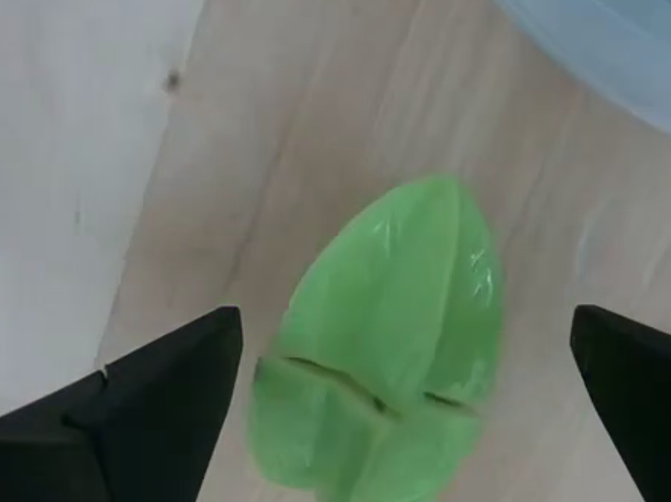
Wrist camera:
what depth is the light yellow-green leafy toy at x=373, y=379 at 10.3 centimetres.
What is the vertical displacement of the light yellow-green leafy toy at x=373, y=379 from the gripper axis in the gripper frame? 0.6 centimetres down.
